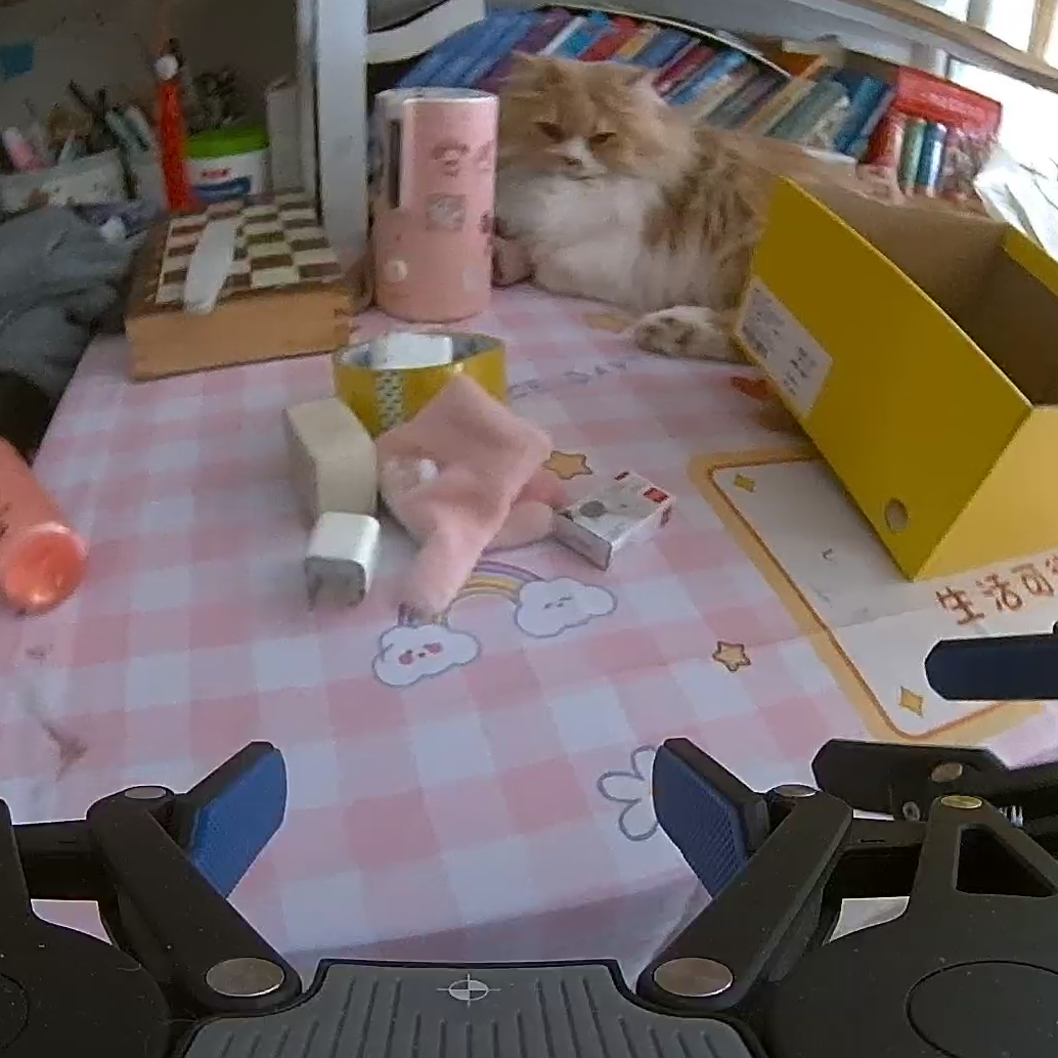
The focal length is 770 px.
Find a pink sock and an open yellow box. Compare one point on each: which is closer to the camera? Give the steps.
Pink sock: at (459, 487), depth ≈ 33.1 cm
Open yellow box: at (971, 395), depth ≈ 28.3 cm
Comparison: 28.3 < 33.1
Answer: open yellow box
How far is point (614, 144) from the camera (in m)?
0.536
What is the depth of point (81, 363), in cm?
47.7
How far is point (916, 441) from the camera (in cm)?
32.3
